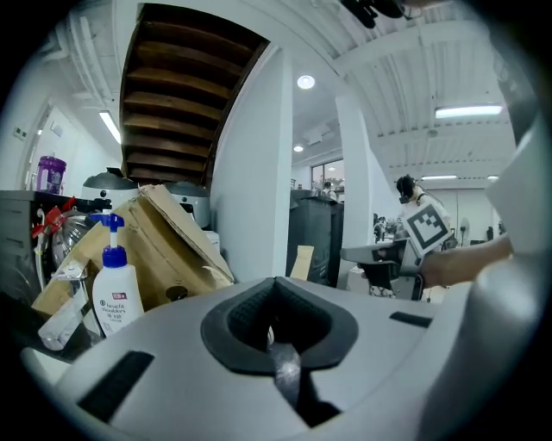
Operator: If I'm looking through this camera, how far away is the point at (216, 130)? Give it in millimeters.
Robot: I'd estimate 1358 millimeters.
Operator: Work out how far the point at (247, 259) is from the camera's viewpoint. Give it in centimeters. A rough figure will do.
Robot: Approximately 86 centimeters.
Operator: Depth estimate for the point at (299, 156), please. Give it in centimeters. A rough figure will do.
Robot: The camera is 600 centimeters from the point at (299, 156).
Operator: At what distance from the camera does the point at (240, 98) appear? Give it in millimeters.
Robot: About 1371 millimeters from the camera.
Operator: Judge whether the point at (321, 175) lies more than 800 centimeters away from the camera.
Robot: No.
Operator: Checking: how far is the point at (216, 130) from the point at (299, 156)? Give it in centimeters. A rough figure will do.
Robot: They're about 539 centimeters apart.
